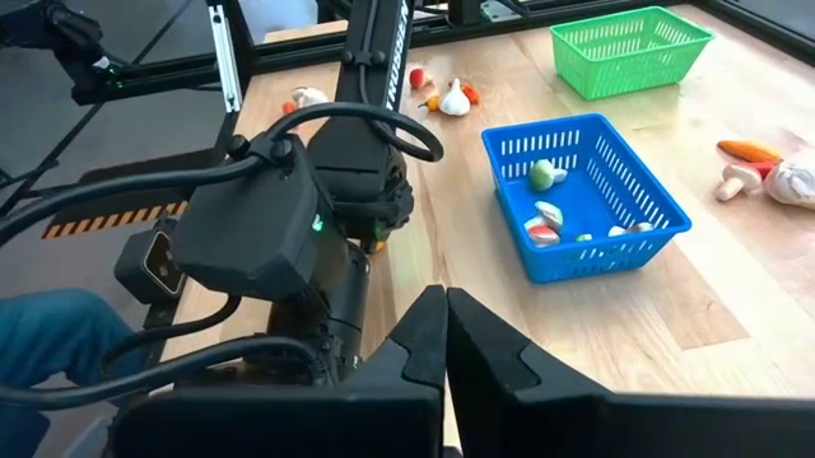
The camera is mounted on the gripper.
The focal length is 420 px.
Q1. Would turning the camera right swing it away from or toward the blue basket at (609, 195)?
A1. toward

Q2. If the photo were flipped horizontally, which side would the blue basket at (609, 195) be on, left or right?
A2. left

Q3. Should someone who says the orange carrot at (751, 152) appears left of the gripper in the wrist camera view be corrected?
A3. yes

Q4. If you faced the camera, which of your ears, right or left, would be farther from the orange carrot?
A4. right

